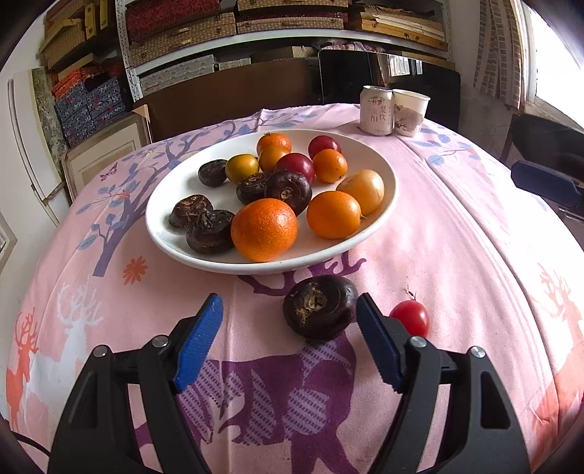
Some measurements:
### Depth of the drink can seen at (376, 110) from the viewer?
0.321 m.

### please estimate depth for point (160, 100)
0.805 m.

### Which one is more distant from the lens: the paper cup seen at (411, 112) or point (423, 315)?
The paper cup seen at (411, 112).

### How far away from the viewer does the white plate seen at (175, 233) sit?
0.187 m.

### Point (413, 410) and the small red tomato seen at (410, 318): which one is nearer to the camera?
Point (413, 410).

### Based on this photo, what's the distance between point (415, 154) and the paper cup seen at (411, 112)?
0.098 m.

